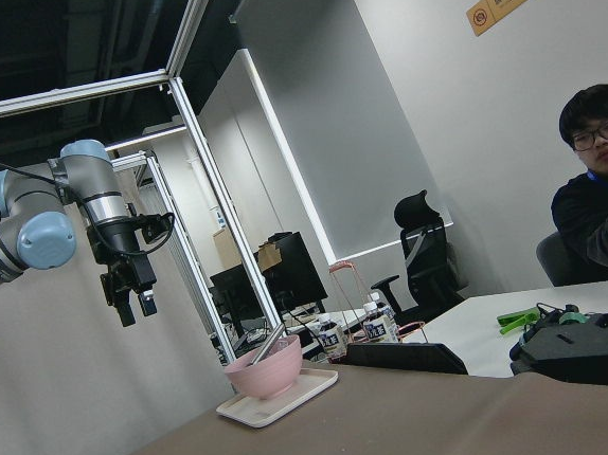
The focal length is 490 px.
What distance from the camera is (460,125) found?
2.987 meters

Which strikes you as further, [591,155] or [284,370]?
[591,155]

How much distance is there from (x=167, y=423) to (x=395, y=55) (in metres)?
2.619

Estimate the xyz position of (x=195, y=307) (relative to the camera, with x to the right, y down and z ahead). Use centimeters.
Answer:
(-42.7, 31.4, 193.7)

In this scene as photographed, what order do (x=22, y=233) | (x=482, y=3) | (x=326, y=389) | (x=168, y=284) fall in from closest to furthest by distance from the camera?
(x=22, y=233)
(x=326, y=389)
(x=168, y=284)
(x=482, y=3)

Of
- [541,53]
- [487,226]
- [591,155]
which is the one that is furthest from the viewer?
[487,226]

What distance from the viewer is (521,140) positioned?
267.0cm

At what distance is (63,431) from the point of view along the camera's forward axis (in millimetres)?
1649

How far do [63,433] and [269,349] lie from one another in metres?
0.911

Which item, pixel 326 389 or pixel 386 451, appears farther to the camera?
pixel 326 389

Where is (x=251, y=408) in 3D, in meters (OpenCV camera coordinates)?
(-0.120, 0.415, 1.126)

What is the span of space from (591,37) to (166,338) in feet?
7.482

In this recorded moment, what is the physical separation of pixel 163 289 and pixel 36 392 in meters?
0.532

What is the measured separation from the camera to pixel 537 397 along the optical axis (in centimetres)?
62.4

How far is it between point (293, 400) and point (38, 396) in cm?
106.1

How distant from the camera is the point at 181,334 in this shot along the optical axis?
6.194 feet

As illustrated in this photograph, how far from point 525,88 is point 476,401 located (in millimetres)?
2307

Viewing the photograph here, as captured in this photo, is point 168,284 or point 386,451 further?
point 168,284

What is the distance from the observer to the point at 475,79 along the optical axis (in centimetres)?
279.9

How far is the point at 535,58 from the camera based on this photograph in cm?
247.2

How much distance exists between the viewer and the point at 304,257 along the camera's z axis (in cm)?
219.7

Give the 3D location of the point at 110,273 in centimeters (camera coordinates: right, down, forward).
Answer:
(-30.7, 7.3, 78.4)

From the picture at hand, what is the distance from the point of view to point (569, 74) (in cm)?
235.7
